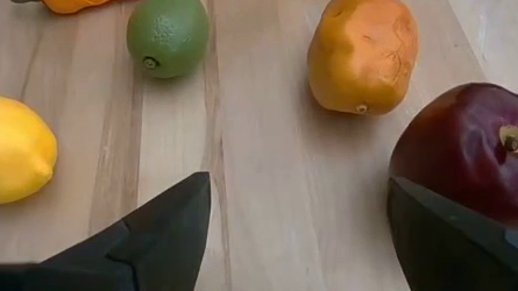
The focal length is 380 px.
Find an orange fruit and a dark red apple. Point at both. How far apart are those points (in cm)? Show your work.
Orange fruit: at (362, 56), depth: about 19.7 cm
Dark red apple: at (487, 149), depth: about 14.7 cm
Gap across the image: about 5.8 cm
Depth gap = 19.7 - 14.7 = 5.0 cm
Total distance = sqrt(gap across the image^2 + depth gap^2) = sqrt(5.8^2 + 5.0^2) = 7.7 cm
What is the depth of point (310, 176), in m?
0.217
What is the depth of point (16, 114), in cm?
17.8
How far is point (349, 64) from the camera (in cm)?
19.7
